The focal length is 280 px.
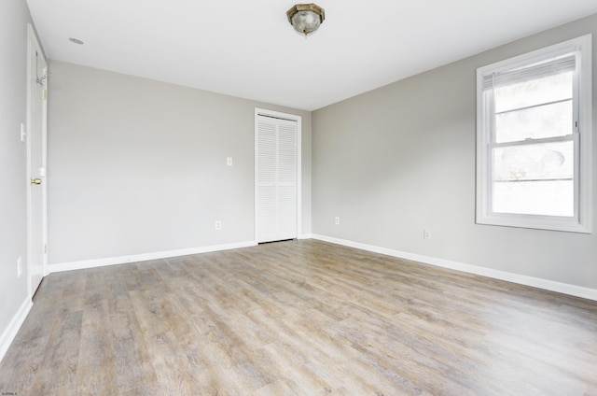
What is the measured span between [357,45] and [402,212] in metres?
2.17

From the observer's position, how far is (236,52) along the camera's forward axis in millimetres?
3049

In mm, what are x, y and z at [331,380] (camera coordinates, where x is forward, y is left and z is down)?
(1379, -163, 897)

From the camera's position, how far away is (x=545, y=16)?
239 centimetres

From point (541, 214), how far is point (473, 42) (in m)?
1.82

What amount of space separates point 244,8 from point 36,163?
2.40 m

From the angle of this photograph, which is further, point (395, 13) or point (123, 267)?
point (123, 267)

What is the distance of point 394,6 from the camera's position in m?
2.27

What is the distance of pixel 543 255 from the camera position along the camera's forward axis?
264cm

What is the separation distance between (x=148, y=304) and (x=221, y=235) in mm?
2090

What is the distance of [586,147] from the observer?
2.40 metres

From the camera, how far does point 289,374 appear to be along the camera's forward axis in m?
1.43

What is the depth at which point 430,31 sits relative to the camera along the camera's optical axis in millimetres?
2619

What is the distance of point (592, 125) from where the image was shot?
2365mm

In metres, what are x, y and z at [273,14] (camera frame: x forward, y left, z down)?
(2.39, 0.21, -1.56)

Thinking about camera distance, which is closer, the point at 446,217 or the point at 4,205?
the point at 4,205

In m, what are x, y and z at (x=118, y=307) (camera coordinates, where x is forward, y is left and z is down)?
(2.25, 1.45, 0.88)

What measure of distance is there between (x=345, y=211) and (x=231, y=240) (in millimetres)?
1928

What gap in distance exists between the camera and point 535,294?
2.49 meters

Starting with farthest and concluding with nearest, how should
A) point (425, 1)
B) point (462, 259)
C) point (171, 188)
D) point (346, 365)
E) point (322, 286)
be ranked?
point (171, 188), point (462, 259), point (322, 286), point (425, 1), point (346, 365)

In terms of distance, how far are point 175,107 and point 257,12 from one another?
211 centimetres

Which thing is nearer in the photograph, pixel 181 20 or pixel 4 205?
pixel 4 205

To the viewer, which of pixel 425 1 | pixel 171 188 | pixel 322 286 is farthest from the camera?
pixel 171 188
